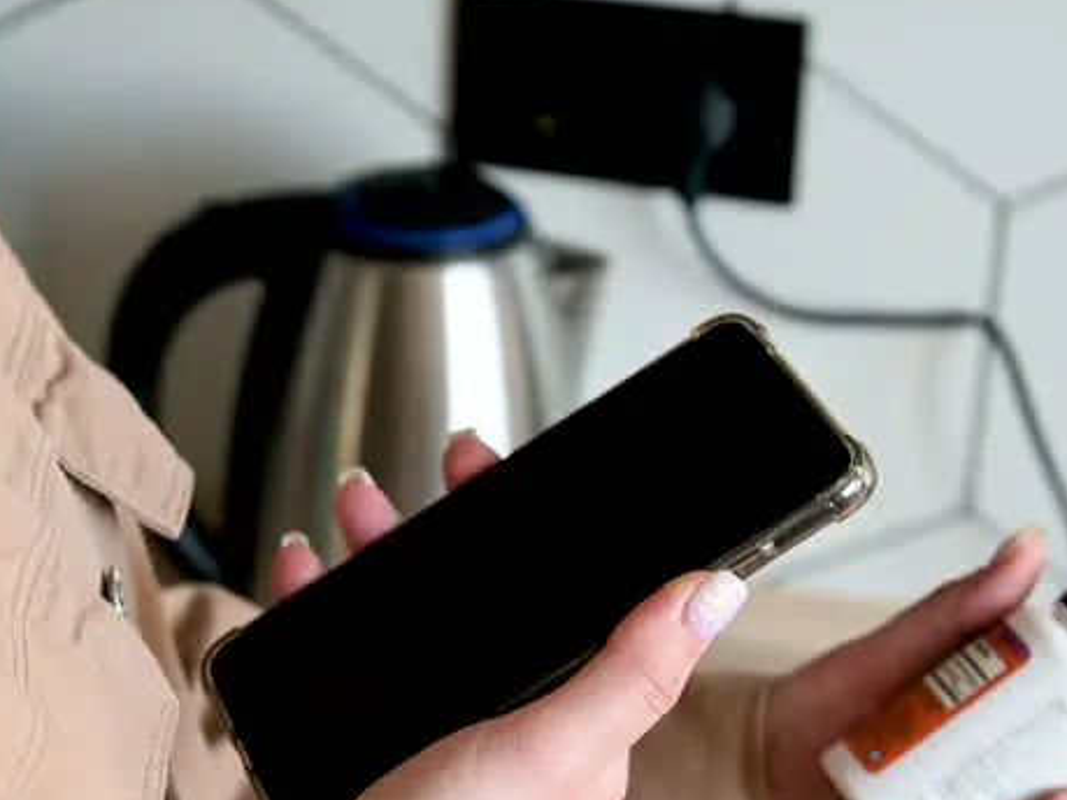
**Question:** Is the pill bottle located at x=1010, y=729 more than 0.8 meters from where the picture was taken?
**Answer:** Yep.

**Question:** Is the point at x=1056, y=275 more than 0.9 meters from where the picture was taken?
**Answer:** Yep.

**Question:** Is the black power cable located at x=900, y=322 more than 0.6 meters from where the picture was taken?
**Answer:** Yep.

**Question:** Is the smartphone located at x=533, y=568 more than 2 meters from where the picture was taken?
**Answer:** Nope.

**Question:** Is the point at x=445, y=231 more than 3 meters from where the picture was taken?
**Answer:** Nope.

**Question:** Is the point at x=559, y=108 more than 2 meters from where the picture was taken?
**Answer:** Nope.

